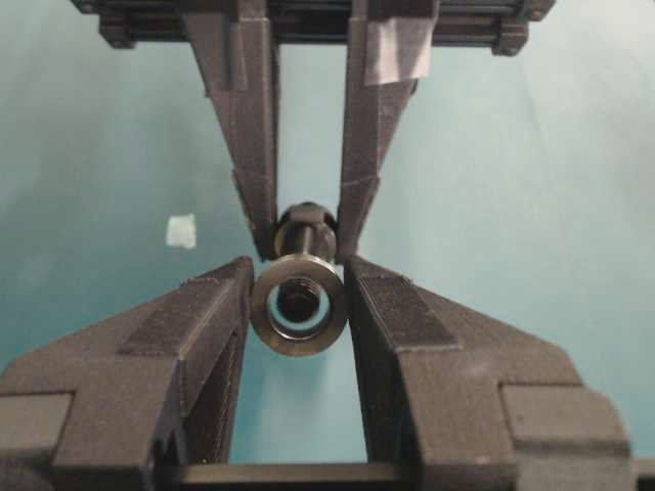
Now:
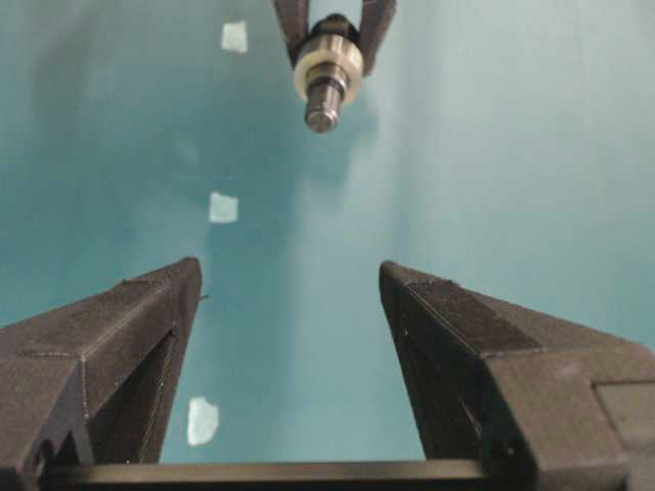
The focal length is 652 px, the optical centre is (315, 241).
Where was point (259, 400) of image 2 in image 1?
out of view
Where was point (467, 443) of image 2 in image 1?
on the gripper
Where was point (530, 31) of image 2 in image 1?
[512, 205]
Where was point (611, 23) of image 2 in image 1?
[594, 194]
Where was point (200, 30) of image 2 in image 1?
[152, 212]
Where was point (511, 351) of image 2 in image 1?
on the gripper
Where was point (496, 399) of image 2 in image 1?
on the gripper
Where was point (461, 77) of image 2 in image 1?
[444, 256]
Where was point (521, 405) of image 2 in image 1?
on the gripper
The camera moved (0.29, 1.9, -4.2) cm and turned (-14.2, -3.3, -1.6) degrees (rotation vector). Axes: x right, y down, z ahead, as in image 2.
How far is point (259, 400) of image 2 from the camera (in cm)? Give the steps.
Same point in image 1: out of view, so can't triangulate
Depth by eye ≈ 25.4 cm
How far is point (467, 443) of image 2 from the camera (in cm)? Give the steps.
Same point in image 1: it moves with the camera, so can't triangulate
Depth by eye ≈ 10.7 cm
